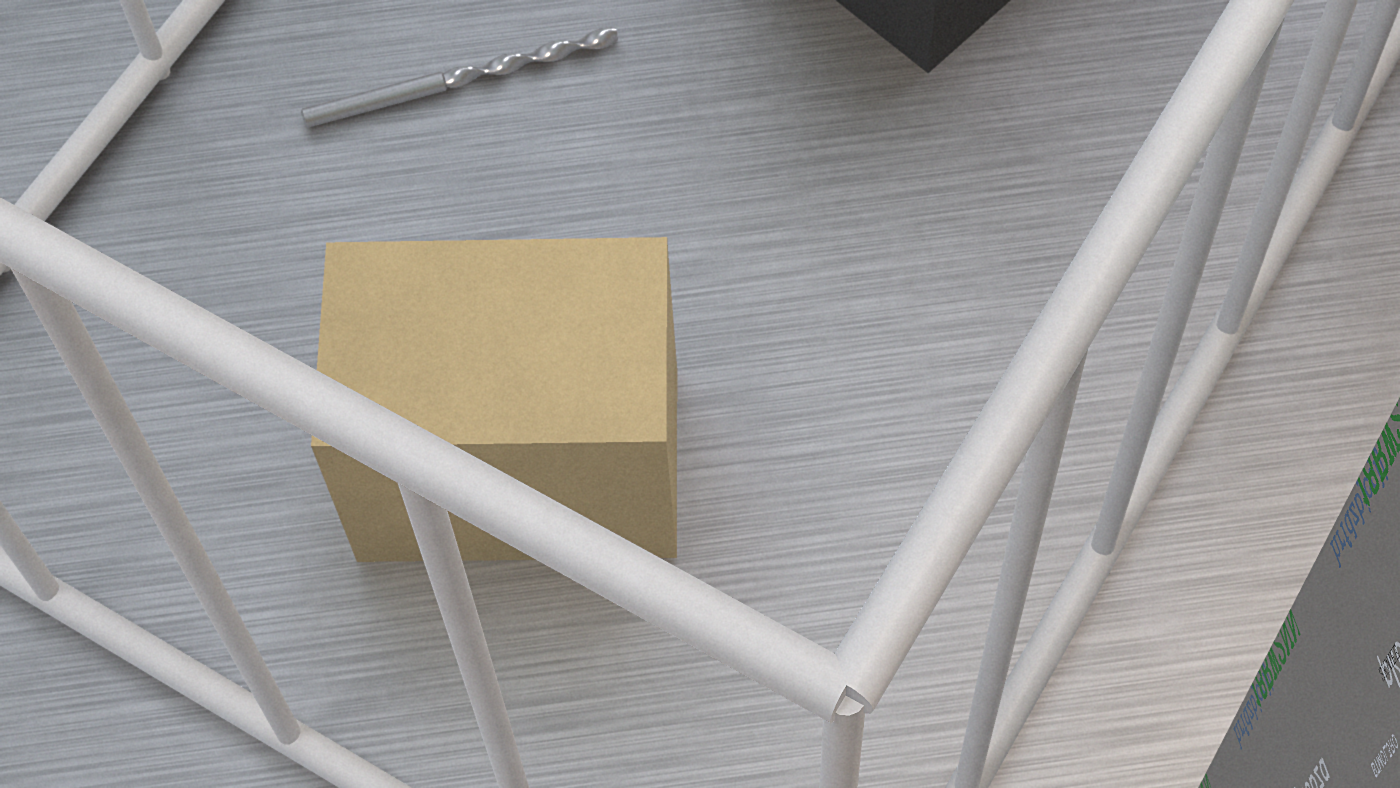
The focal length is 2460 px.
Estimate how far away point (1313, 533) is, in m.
0.39
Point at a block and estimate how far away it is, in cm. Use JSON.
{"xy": [510, 377], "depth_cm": 36.1}
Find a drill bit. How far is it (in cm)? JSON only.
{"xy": [449, 79], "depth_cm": 43.3}
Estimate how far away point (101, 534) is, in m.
0.40
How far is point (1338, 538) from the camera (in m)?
0.24
